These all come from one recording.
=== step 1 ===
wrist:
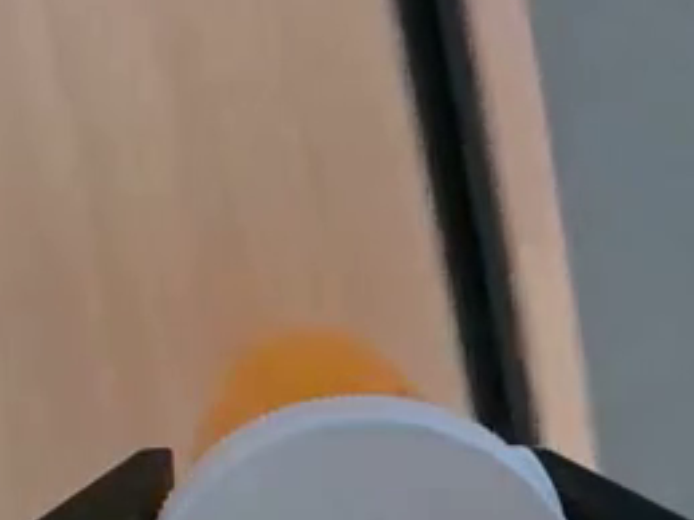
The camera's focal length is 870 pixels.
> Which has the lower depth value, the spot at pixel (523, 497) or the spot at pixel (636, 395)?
the spot at pixel (523, 497)
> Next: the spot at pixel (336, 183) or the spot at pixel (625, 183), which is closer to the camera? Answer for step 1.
the spot at pixel (336, 183)
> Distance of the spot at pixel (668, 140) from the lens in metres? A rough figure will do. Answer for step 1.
1.02 m
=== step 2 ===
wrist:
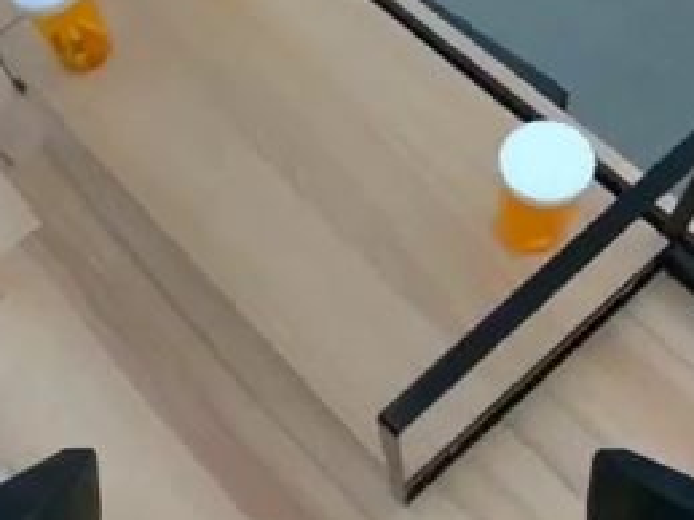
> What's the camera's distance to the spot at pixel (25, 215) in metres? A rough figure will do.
0.58 m
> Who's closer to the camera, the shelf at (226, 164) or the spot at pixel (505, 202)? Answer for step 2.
the spot at pixel (505, 202)
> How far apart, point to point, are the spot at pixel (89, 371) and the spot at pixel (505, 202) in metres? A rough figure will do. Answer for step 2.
0.27 m
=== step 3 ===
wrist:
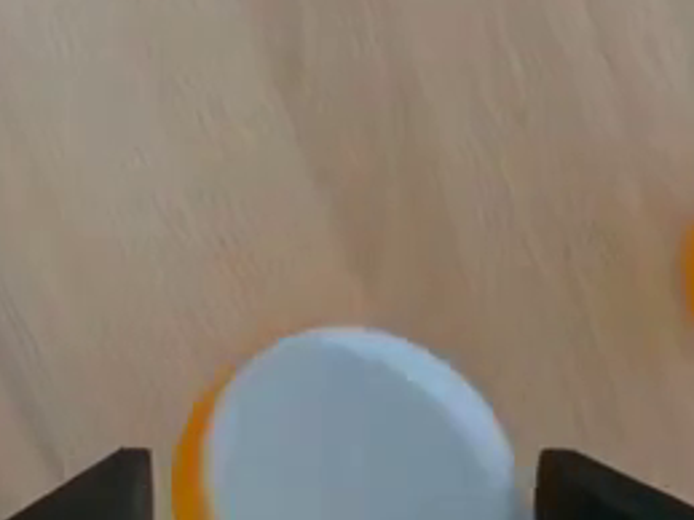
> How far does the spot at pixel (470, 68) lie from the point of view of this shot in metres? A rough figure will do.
0.19 m
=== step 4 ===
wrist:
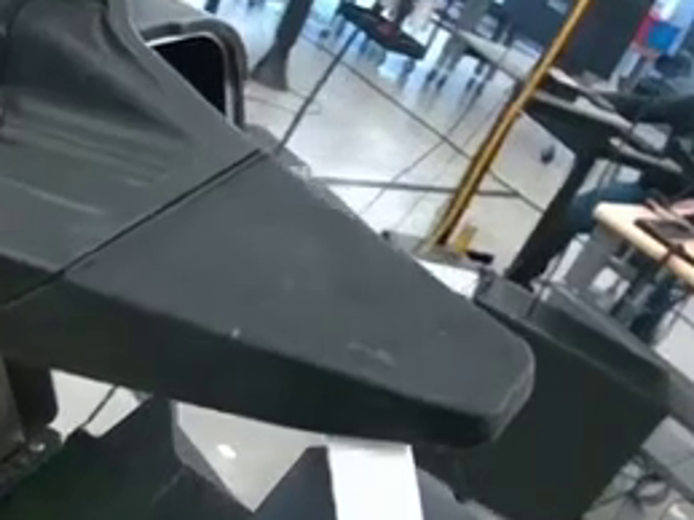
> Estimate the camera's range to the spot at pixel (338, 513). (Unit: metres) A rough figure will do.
0.08 m
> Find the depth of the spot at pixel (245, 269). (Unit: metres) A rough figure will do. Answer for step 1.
0.17 m
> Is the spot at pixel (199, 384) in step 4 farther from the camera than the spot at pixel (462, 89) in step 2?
no
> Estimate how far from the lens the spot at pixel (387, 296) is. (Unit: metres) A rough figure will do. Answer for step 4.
0.09 m
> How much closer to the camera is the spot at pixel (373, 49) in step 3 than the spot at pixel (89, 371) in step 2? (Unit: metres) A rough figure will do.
0.34 m
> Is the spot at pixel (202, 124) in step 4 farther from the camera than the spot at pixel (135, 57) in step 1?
no
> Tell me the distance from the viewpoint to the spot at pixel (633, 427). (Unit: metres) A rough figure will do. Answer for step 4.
1.40 m
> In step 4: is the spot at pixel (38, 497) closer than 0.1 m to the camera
no
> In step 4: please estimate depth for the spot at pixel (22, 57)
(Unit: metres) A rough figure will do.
0.10 m
